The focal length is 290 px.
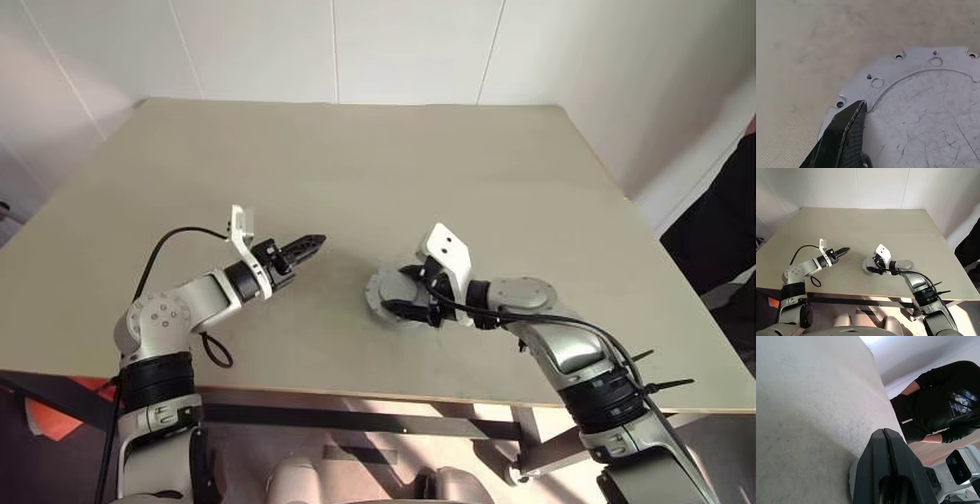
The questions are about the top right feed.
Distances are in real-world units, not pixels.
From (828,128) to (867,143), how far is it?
1.9 centimetres

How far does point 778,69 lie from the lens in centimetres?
17.4

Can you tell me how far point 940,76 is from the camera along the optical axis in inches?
4.41

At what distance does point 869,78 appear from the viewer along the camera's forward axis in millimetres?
120

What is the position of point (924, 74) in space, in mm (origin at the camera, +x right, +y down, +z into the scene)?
(23, -4, 114)

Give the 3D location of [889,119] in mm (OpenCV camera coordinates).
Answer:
(8, 13, 106)

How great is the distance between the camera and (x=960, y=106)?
103 millimetres

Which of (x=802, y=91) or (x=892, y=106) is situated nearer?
(x=892, y=106)

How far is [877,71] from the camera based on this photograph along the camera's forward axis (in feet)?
0.393

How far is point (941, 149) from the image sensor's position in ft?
0.314

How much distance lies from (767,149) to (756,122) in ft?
0.057

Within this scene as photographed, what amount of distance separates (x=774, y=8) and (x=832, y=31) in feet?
0.166

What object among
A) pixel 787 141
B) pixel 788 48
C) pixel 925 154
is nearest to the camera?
pixel 925 154

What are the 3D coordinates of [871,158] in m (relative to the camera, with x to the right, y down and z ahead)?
(0.001, 0.025, 0.099)

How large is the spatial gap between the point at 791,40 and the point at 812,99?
0.048 m

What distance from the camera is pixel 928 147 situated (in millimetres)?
97

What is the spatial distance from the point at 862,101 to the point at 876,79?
0.51 inches

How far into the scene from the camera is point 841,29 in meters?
0.183

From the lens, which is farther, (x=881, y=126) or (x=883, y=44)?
(x=883, y=44)

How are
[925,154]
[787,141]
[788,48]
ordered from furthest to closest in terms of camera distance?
[788,48], [787,141], [925,154]

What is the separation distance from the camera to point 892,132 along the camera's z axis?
103 millimetres

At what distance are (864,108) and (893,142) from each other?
17mm
